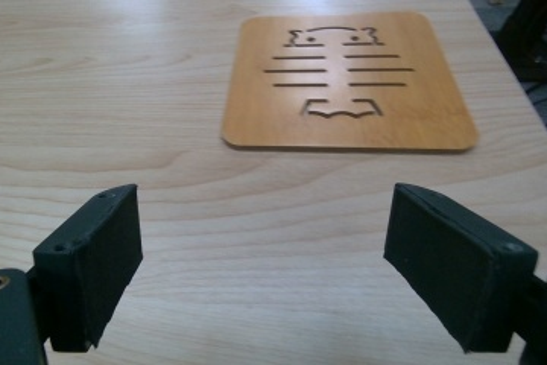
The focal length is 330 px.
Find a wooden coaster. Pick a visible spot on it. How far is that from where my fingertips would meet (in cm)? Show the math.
Where the fingertips would meet: pixel (262, 207), depth ≈ 11.2 cm
Wooden coaster: pixel (342, 84), depth ≈ 20.9 cm
Ahead = object depth - fingertip depth = 20.9 - 11.2 = 9.7 cm
Right of the fingertips ≈ 5.9 cm
Down from the fingertips ≈ -7.1 cm
Distance = √(ahead² + right² + down²) = √(9.7² + 5.9² + (-7.1)²) = 13.4 cm
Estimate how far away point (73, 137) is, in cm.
21.0
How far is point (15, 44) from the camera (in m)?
0.288
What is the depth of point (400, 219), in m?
0.091
